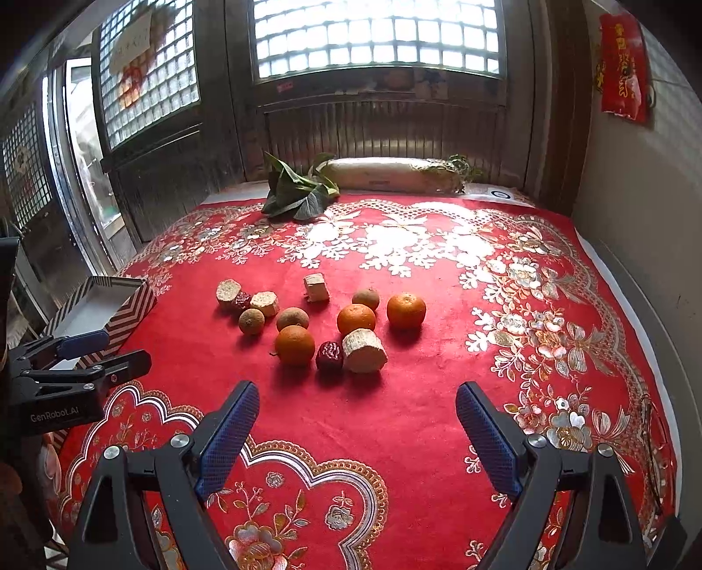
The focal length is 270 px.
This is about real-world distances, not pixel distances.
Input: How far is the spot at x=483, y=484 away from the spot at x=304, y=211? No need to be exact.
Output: about 418 mm
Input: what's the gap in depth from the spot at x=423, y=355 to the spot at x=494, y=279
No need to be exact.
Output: about 65 mm
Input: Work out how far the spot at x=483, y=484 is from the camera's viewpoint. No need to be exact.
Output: about 134 mm
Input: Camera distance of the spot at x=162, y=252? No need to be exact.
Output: about 405 mm
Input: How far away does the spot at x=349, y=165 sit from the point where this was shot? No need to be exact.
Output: about 478 mm
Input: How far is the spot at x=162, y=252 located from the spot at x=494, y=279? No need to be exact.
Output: about 539 mm
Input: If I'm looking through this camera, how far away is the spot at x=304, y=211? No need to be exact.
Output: about 408 mm
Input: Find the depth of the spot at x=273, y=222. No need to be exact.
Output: about 425 mm
